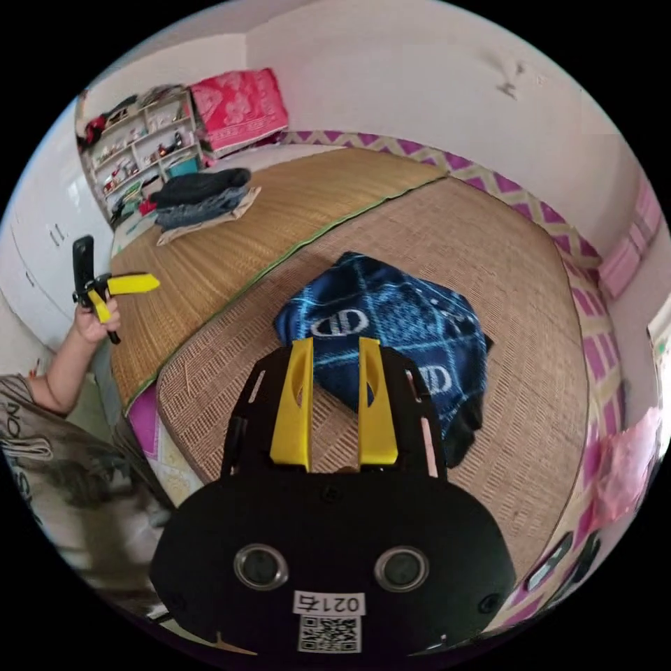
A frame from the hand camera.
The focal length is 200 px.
> Could you estimate how far the point at <491, 383> is from the camera?
36.2 centimetres.
> does the camera sit more than 80 centimetres from the point at <198, 270>
Reply YES or NO.
NO.
> The point at <351, 319> closer than the point at <510, 341>? Reply YES or NO.
YES.
> What's the length of the vector from the point at <351, 319> to the point at <449, 286>?
33.5 centimetres.
> please estimate depth for the point at <171, 439>
28.7 centimetres.
> distance from camera to the point at <184, 382>?
33.9 centimetres.
> How far into the scene is the point at <449, 286>, counting from the camera?
47.8 centimetres.
